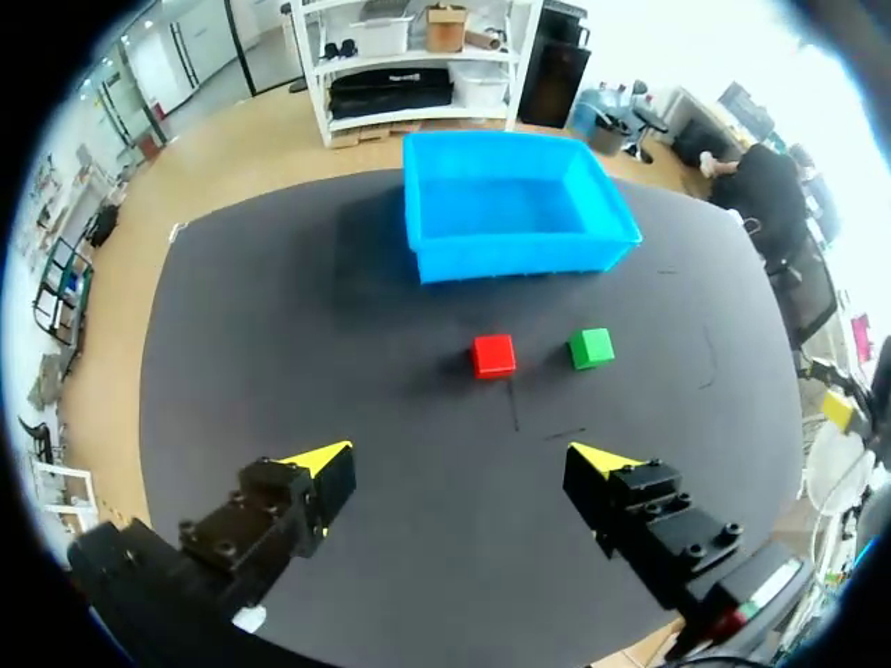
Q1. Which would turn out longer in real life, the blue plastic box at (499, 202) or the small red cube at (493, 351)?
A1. the blue plastic box

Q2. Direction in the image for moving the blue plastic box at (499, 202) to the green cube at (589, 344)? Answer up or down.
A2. down

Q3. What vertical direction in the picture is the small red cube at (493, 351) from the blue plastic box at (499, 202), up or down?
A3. down

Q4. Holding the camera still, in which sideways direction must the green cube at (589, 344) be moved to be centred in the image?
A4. left

